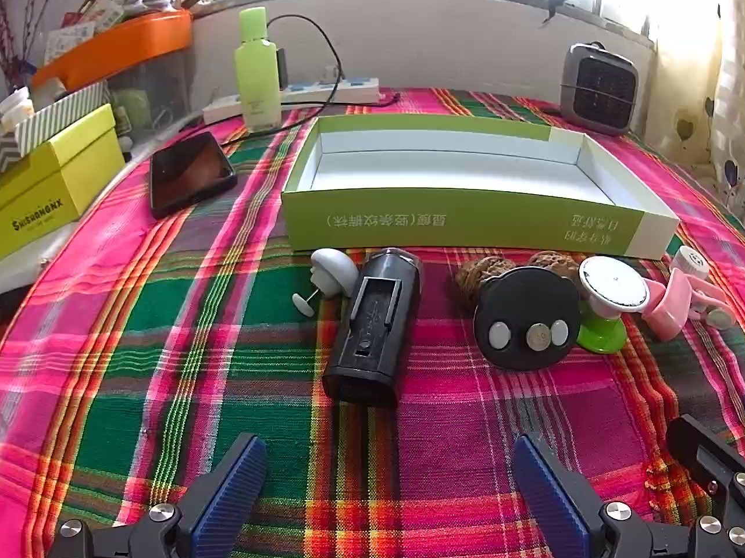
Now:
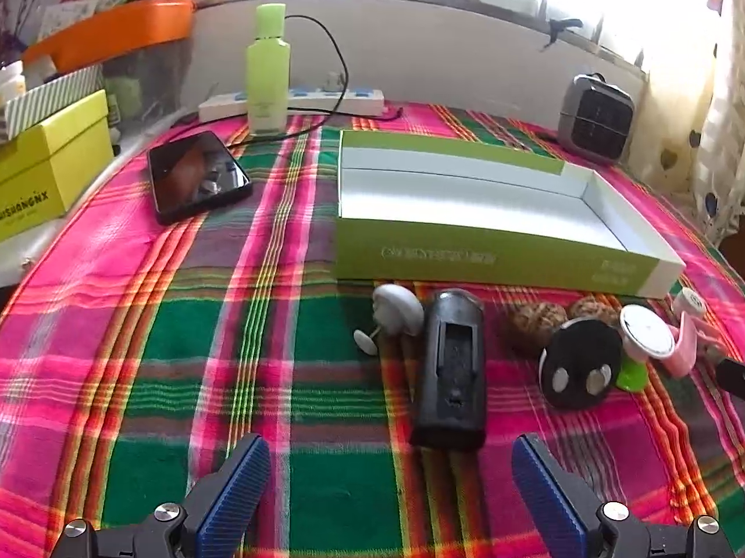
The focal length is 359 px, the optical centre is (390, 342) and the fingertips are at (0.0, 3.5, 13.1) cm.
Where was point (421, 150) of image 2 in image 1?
[400, 128]
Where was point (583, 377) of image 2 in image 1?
[524, 331]
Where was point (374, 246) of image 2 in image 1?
[320, 216]
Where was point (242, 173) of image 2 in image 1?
[228, 167]
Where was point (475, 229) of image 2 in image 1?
[424, 189]
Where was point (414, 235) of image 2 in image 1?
[360, 202]
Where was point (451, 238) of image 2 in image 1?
[398, 201]
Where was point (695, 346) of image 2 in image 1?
[688, 306]
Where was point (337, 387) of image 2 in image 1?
[274, 347]
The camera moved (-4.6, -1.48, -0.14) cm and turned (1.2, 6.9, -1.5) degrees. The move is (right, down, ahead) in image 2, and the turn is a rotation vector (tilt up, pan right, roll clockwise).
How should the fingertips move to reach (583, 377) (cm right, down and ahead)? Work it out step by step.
Same point in image 1: (524, 331)
Lens distortion: too large to triangulate
Depth by eye ~ 13.9 cm
Right of the camera ~ 8.4 cm
Down from the camera ~ 1.5 cm
From the fingertips = (right, down, depth) - fingertips = (8.4, 1.5, 13.9) - (0.0, 3.5, 13.1) = (8.4, -2.0, 0.8) cm
If I closed now, would that point be between the fingertips? no
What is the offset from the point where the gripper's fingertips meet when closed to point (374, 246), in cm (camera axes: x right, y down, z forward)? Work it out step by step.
Same point in image 1: (320, 216)
Lens distortion: small
Without the rotation = (320, 216) rotated by (-1.2, -6.9, 1.5) degrees = (278, 218)
Parallax in x = 278 - 374 = -96 px
Pixels from centre = 278 - 390 = -112 px
Depth = (focal length * move right - pixels from centre * move ahead) / parallax = (359 * (-4.6) - (-112) * (-0.14)) / (-96) = (-1651.4 - 15.68) / (-96) = -1667.08 / (-96) = 17.4 cm
Right of the camera = (x - centre x) * depth / focal length = (374 - 390) * 17.4 / 359 = -0.8 cm
Down from the camera = (y - centre y) * depth / focal length = (246 - 342) * 17.4 / 359 = -4.7 cm
From the fingertips = (right, down, depth) - fingertips = (-0.8, -4.7, 17.4) - (0.0, 3.5, 13.1) = (-0.8, -8.2, 4.3) cm
If I closed now, would that point be between the fingertips? no
